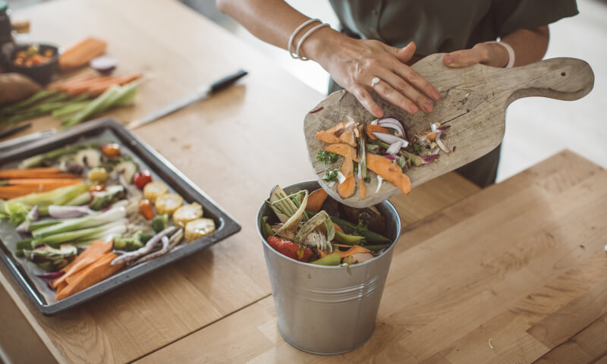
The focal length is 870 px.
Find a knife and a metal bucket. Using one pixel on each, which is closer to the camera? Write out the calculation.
Knife: at (189, 100), depth: about 166.3 cm
Metal bucket: at (327, 293), depth: about 101.5 cm
Compare the depths: 101.5 < 166.3
Closer to the camera: metal bucket
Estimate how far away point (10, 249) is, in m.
1.276
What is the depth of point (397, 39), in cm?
142.7
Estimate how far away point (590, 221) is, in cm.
131.7
